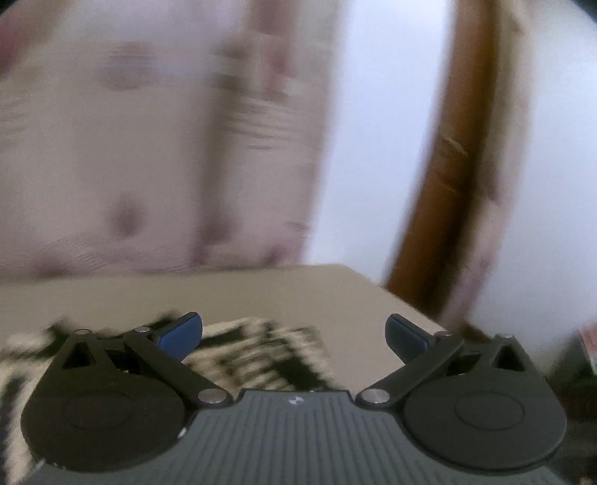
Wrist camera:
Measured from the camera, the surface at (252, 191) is 46.1 cm away.
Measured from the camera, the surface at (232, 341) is 33.7 cm away.
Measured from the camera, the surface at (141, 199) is 37.3 cm away.
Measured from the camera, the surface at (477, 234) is 102.1 cm away.
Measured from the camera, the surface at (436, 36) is 60.8 cm away.
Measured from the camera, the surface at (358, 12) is 44.7 cm away.
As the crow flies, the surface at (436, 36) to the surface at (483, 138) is 56.6 cm.
